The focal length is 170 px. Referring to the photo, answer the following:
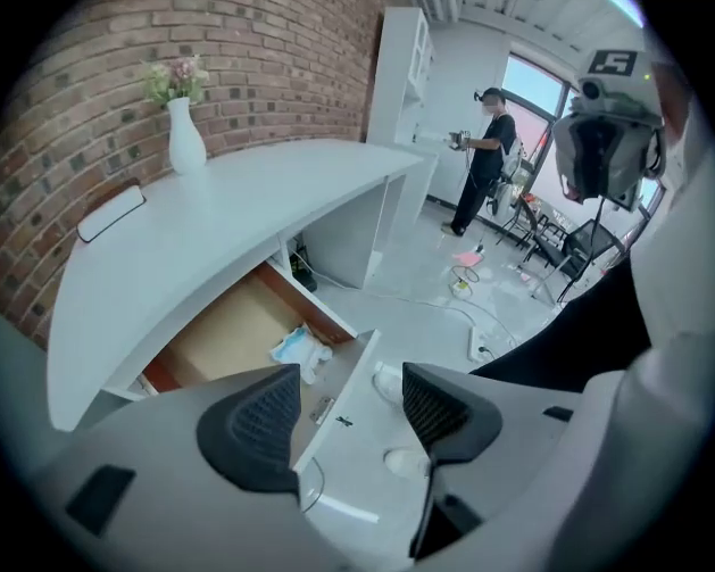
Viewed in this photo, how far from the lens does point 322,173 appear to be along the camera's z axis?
33.1cm

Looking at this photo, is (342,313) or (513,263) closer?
(342,313)

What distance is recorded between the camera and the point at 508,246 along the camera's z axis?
211.0 cm

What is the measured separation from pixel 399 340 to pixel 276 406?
0.967 metres

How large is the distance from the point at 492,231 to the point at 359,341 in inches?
123.34

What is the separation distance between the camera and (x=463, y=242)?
1.829 metres

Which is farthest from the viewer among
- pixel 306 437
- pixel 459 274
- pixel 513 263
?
pixel 513 263

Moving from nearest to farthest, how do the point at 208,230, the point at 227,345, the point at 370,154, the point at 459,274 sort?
1. the point at 208,230
2. the point at 227,345
3. the point at 370,154
4. the point at 459,274

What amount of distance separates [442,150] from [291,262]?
2467 millimetres

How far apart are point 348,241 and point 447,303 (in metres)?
0.848

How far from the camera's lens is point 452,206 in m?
2.453

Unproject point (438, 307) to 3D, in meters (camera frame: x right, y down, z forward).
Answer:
(0.571, 0.154, 1.145)

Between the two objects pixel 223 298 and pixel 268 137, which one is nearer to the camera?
pixel 223 298

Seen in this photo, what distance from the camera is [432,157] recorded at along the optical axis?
3.809 ft

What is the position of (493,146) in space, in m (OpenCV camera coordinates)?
(1.223, -1.248, 1.025)

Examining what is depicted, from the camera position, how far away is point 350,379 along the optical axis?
9.76 inches

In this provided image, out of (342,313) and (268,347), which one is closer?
(268,347)

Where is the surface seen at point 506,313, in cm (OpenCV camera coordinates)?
(129.3, 24.1, 121.1)

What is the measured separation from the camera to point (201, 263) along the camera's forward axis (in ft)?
0.431

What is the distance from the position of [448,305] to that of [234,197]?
4.317ft

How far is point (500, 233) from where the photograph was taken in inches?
92.12

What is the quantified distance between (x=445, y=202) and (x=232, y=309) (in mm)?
3095

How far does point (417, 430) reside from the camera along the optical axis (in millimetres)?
73
